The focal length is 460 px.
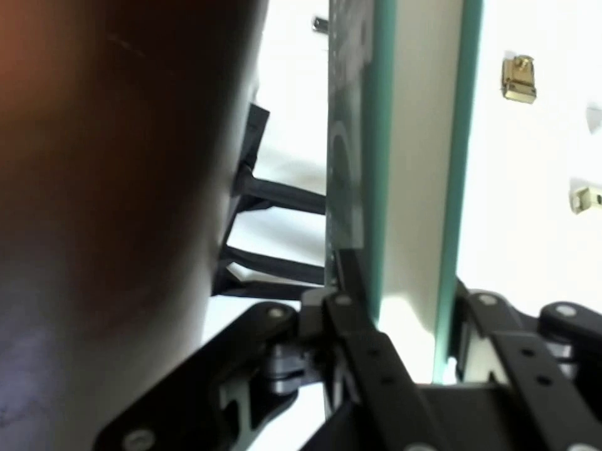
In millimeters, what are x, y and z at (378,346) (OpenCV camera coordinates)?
(17, 26, 99)

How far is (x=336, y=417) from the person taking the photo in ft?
0.29

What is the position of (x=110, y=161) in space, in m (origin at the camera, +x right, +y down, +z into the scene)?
(-0.057, -0.019, 0.137)

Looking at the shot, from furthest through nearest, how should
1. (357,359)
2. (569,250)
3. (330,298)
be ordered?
(569,250)
(330,298)
(357,359)

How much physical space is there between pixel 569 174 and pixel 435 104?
2.800ft

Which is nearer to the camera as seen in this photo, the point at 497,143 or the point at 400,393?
the point at 400,393

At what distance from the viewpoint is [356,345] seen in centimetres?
9.9

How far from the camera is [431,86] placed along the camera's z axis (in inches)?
4.46

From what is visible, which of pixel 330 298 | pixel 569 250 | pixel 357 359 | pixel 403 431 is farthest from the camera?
pixel 569 250

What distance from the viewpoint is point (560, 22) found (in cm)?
103.5

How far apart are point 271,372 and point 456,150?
0.242 feet

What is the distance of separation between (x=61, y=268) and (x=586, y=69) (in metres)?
1.11

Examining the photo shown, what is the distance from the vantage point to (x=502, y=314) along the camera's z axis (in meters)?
0.12

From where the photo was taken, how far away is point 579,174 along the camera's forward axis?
836 millimetres

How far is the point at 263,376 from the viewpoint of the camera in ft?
0.39

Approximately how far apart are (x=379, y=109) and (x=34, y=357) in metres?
0.13

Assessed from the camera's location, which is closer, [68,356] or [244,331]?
[244,331]

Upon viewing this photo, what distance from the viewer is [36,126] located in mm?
119

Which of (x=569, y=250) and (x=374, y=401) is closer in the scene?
(x=374, y=401)

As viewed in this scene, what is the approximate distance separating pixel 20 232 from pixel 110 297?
0.04m

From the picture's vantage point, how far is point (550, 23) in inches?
40.59

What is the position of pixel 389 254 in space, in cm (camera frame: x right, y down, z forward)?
(2.4, 0.8, 12.6)
